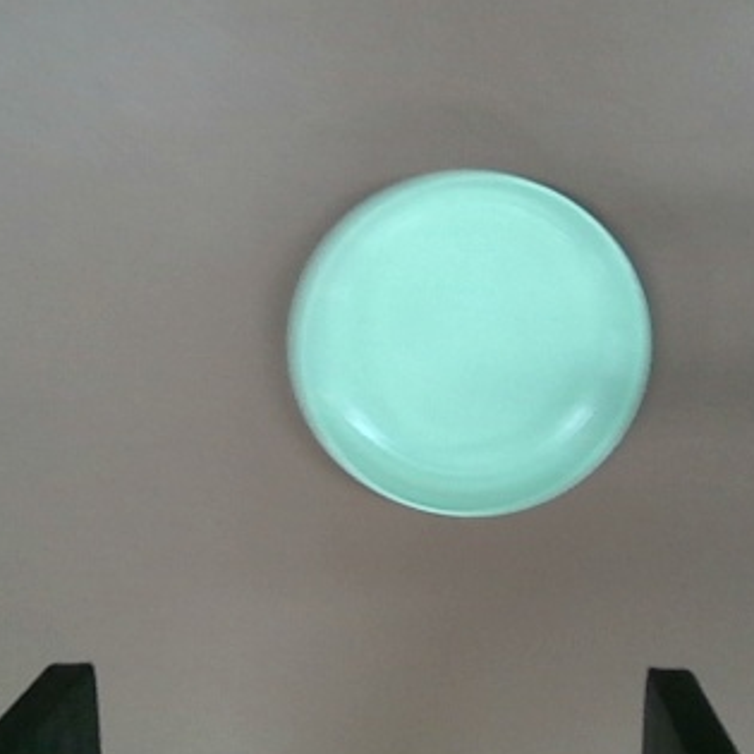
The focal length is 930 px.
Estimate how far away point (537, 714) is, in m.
0.62
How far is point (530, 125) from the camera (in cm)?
52.1
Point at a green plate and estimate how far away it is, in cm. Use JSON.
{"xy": [470, 343], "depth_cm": 54.4}
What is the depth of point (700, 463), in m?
0.57
